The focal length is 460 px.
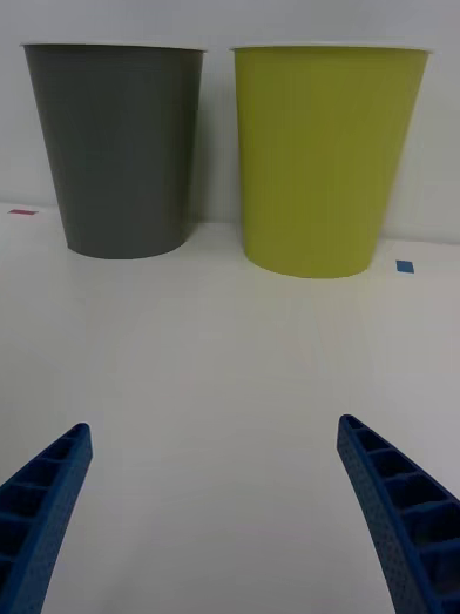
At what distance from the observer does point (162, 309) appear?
444mm

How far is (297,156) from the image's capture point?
1.498ft

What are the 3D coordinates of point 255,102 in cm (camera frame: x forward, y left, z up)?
(45.5, -2.5, 20.4)

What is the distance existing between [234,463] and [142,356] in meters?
0.132

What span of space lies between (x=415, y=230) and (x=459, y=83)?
0.622 ft

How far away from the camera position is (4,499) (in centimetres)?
11.2

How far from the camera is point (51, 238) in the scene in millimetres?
609

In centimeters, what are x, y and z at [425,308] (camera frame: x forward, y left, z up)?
(46.7, -19.6, -0.1)

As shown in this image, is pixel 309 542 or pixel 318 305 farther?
pixel 318 305

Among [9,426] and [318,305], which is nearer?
[9,426]

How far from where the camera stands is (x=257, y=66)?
433mm

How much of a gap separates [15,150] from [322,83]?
1.698 feet

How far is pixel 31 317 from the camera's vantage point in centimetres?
42.0

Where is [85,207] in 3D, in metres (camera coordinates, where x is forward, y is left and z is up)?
(0.522, 0.167, 0.115)

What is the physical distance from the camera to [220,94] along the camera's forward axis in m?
0.604

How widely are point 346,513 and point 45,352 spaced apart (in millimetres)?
256

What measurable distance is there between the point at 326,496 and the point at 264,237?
323 mm

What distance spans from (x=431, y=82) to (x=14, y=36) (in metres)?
0.555

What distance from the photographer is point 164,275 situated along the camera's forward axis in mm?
516

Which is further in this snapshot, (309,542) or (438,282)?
(438,282)

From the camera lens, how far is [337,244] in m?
0.500

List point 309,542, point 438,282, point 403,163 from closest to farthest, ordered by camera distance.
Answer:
point 309,542 → point 438,282 → point 403,163

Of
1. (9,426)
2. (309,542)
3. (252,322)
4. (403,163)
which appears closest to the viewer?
(309,542)
